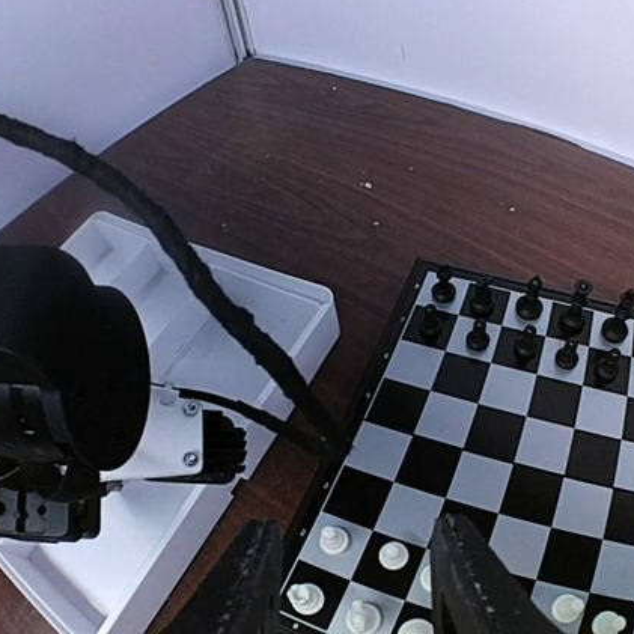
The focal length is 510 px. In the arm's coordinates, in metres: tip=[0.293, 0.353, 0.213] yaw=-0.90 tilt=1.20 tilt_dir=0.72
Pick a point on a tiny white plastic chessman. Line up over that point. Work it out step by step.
Tiny white plastic chessman: at (304, 597)
Where the gripper would land: (402, 620)
Offset right in the image ≈ -0.051 m
Offset up in the image ≈ 0.014 m
Image right, in the arm's axes = (cos(yaw), sin(yaw)) = (cos(-0.90), sin(-0.90)) = (0.622, -0.783)
Image up, in the arm's axes = (-sin(yaw), cos(yaw)) = (0.783, 0.622)
Move = offset right × image right + offset up × image up = -0.051 × (0.622, -0.783) + 0.014 × (0.783, 0.622) = (-0.021, 0.049) m
Goal = tip + move = (0.293, 0.353) + (-0.021, 0.049) = (0.272, 0.402) m
Distance to move = √((-0.021)² + 0.049²) = 0.053 m
Lined up before the move (within 0.02 m)? 0.053 ≥ 0.02, so no
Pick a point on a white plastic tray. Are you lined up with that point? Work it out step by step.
White plastic tray: at (107, 582)
Where the gripper would land: (402, 620)
Offset right in the image ≈ -0.182 m
Offset up in the image ≈ 0.015 m
Image right, in the arm's axes = (cos(yaw), sin(yaw)) = (cos(-0.90), sin(-0.90)) = (0.622, -0.783)
Image up, in the arm's axes = (-sin(yaw), cos(yaw)) = (0.783, 0.622)
Move = offset right × image right + offset up × image up = -0.182 × (0.622, -0.783) + 0.015 × (0.783, 0.622) = (-0.101, 0.152) m
Goal = tip + move = (0.293, 0.353) + (-0.101, 0.152) = (0.192, 0.505) m
Distance to move = √((-0.101)² + 0.152²) = 0.182 m
Lined up (within 0.02 m)? 0.182 ≥ 0.02, so no
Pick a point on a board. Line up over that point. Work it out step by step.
Board: at (613, 494)
Where the gripper would land: (402, 620)
Offset right in the image ≈ 0.126 m
Offset up in the image ≈ 0.056 m
Image right, in the arm's axes = (cos(yaw), sin(yaw)) = (cos(-0.90), sin(-0.90)) = (0.622, -0.783)
Image up, in the arm's axes = (-sin(yaw), cos(yaw)) = (0.783, 0.622)
Move = offset right × image right + offset up × image up = 0.126 × (0.622, -0.783) + 0.056 × (0.783, 0.622) = (0.122, -0.064) m
Goal = tip + move = (0.293, 0.353) + (0.122, -0.064) = (0.415, 0.289) m
Distance to move = √(0.122² + (-0.064)²) = 0.138 m
Lined up before the move (within 0.02 m)? 0.138 ≥ 0.02, so no
